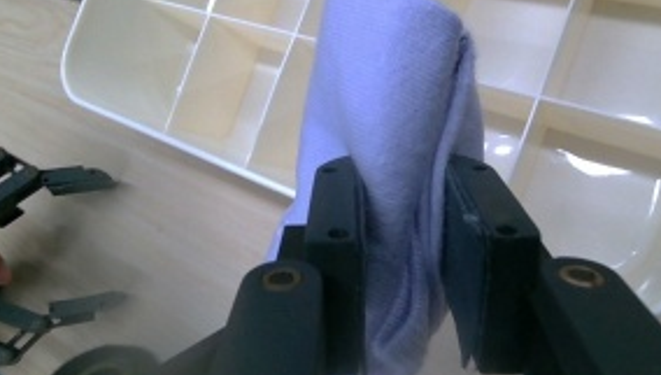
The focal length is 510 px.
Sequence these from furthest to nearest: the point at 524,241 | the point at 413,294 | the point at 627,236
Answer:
the point at 627,236 > the point at 413,294 > the point at 524,241

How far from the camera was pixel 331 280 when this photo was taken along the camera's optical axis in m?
0.073

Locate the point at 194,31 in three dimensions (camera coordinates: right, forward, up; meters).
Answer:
(-0.085, 0.320, 0.099)

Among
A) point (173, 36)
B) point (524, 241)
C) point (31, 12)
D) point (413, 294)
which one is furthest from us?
point (31, 12)

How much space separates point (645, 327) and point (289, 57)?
7.99 inches

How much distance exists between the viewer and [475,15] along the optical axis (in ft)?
0.796

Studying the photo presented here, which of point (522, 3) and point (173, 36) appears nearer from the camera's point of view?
point (522, 3)

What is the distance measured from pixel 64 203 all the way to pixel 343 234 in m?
0.351

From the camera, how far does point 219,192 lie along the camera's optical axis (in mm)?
305

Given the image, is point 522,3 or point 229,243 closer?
point 522,3

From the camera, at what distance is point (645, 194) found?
0.203 meters

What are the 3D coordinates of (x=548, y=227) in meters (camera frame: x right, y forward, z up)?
(0.096, 0.220, -0.017)

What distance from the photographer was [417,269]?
9.5 cm

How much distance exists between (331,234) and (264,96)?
23.4 centimetres

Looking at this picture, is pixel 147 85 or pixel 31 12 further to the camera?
pixel 31 12

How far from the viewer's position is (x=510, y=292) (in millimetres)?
72

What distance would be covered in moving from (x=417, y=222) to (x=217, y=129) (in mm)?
220

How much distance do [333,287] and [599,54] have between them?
0.200 meters

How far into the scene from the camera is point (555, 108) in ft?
0.611

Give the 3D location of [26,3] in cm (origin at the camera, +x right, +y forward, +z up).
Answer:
(-24.9, 42.0, 15.1)

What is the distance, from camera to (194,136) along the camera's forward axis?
0.917 ft

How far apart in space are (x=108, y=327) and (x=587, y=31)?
1.069 feet

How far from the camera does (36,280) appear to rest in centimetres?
37.4
